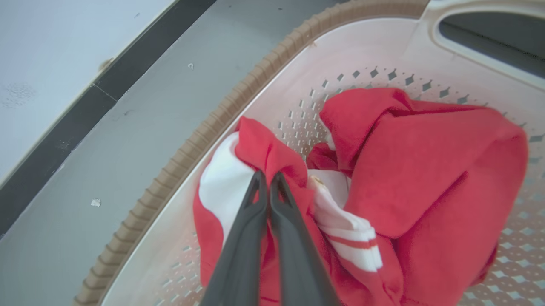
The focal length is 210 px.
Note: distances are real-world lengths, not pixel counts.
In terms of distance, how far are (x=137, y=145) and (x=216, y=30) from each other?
253 mm

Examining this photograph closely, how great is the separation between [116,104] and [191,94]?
0.464ft

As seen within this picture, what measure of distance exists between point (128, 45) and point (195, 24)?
13.6 centimetres

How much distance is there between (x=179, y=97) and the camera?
338 millimetres

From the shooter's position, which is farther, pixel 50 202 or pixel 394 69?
pixel 50 202

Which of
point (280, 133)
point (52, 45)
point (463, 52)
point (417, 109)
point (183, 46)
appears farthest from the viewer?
point (183, 46)

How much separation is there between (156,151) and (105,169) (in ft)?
0.282

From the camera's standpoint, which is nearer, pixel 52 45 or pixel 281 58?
pixel 281 58

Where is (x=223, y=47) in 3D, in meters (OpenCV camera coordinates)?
(-0.085, -0.180, 0.368)

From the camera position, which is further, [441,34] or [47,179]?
[47,179]

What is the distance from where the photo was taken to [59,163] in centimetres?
32.4

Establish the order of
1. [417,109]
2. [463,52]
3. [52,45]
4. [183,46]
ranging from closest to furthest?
[463,52]
[417,109]
[52,45]
[183,46]

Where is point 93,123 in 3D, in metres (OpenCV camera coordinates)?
(-0.299, -0.042, 0.341)

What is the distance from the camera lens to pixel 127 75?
347 mm

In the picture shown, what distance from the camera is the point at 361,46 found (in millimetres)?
135

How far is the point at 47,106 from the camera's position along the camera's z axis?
0.920 ft

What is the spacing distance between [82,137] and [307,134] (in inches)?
14.74

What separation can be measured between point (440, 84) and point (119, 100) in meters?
0.436

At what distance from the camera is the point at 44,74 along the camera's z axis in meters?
0.261

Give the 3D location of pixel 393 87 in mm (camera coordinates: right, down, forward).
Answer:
(83, -41, 139)

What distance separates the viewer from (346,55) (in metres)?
0.143

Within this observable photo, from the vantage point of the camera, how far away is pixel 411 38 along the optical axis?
11.7 cm

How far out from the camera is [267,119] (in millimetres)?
156
